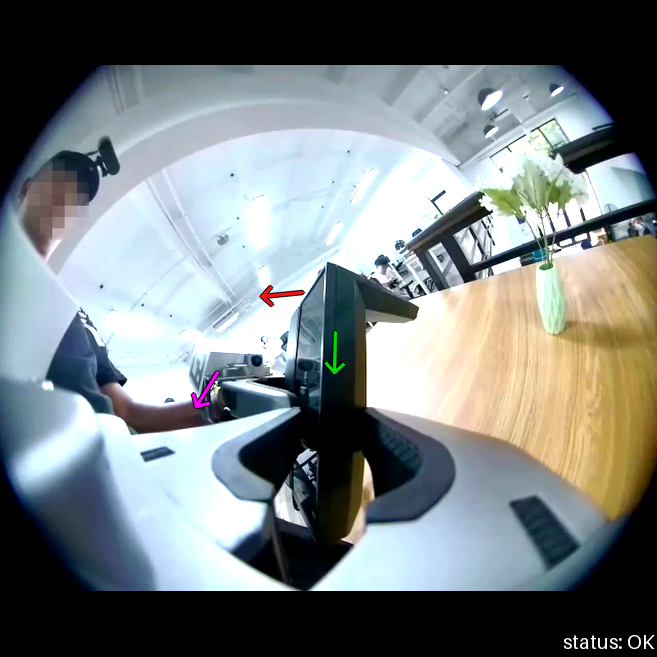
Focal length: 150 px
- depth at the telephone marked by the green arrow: 0.09 m
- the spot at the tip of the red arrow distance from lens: 5.01 m
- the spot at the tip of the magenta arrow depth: 0.16 m
